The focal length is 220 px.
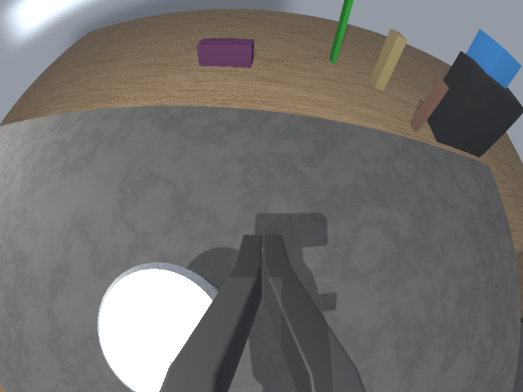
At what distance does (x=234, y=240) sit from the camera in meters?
0.213

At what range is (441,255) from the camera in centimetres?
21.1

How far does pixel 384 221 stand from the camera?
0.754 feet

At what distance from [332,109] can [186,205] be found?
180.8 centimetres

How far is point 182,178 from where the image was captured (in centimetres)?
24.2

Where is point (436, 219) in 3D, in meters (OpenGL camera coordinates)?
(0.235, -0.031, -0.234)

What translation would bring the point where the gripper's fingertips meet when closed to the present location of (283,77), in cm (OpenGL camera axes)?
(21.4, 116.4, -180.3)

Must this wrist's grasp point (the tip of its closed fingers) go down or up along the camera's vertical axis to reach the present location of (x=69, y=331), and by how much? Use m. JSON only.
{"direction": "down", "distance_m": 0.122}

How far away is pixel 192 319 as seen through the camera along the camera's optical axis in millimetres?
83

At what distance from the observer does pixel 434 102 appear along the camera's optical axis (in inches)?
54.01

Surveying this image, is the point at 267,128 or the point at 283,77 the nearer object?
the point at 267,128

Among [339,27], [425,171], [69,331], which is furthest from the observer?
[339,27]

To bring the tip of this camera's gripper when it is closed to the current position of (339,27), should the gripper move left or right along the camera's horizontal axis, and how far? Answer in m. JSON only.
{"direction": "right", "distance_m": 0.829}

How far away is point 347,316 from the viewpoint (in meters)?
0.181

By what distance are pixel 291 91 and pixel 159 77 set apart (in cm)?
134.3

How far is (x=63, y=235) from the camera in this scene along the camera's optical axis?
0.197m

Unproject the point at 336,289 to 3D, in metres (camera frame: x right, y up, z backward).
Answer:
(0.073, -0.091, -0.194)

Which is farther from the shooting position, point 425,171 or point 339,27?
point 339,27

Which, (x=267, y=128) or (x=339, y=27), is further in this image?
(x=339, y=27)

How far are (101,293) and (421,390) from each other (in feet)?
1.211

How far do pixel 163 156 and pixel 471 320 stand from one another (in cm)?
46.5

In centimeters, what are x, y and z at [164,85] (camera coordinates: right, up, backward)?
(-92.4, 105.7, -180.1)

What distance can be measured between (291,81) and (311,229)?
6.597 ft

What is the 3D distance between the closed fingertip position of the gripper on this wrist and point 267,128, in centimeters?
21.3

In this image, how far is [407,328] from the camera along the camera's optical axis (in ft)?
0.564

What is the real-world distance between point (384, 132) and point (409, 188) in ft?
0.326

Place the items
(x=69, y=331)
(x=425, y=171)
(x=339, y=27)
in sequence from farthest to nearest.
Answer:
(x=339, y=27), (x=425, y=171), (x=69, y=331)
